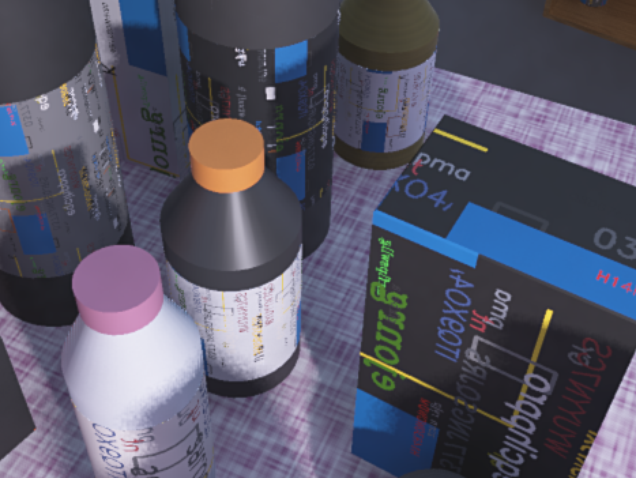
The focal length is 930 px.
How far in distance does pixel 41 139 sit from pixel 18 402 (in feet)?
0.394

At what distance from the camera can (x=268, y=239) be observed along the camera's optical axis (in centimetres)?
38.8

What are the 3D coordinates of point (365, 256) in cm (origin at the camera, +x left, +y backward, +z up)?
(-2.7, -52.0, -1.0)

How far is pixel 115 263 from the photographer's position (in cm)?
33.0

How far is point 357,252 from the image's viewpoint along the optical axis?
52.2cm

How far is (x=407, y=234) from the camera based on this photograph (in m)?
0.315

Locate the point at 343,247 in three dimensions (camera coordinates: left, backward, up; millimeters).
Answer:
(-15, -524, -4)

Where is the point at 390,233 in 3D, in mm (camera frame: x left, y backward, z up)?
(-25, -319, 2)

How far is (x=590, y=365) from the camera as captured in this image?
31.1 cm

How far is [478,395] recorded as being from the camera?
356 millimetres

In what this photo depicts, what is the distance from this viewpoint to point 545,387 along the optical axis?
13.06 inches

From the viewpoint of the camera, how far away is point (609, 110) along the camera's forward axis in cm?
189.4

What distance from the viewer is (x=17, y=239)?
434 millimetres
